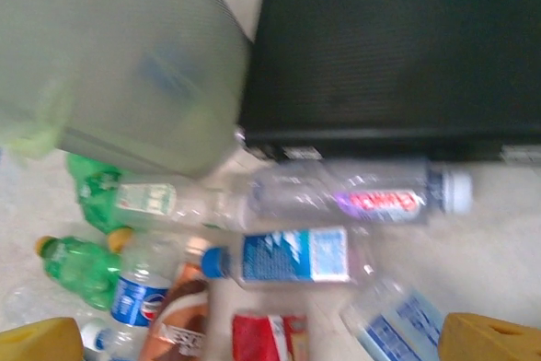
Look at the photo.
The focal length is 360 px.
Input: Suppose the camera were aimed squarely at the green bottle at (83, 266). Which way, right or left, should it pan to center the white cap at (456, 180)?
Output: right
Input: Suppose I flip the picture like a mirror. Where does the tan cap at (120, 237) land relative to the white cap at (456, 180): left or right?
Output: right
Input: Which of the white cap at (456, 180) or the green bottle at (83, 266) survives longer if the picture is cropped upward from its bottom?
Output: the white cap
